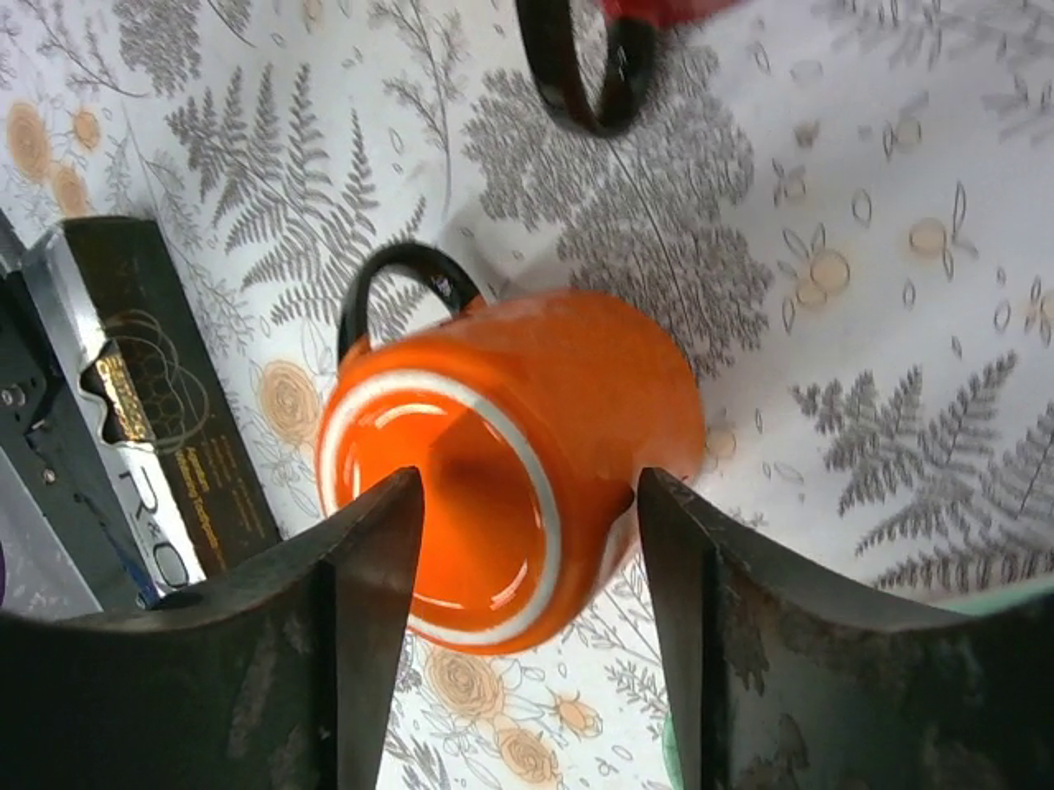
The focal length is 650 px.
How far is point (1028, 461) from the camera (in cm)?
16.6
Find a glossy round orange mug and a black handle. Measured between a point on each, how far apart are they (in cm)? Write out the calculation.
Glossy round orange mug: at (532, 404), depth ≈ 13.7 cm
Black handle: at (547, 28), depth ≈ 13.3 cm
Offset in the image plane ≈ 7.8 cm
Depth offset = 13.7 − 13.3 = 0.4 cm
Total distance = √(offset in the image plane² + depth offset²) = √(7.8² + 0.4²) = 7.8 cm
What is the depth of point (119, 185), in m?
0.313
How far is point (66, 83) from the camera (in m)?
0.313
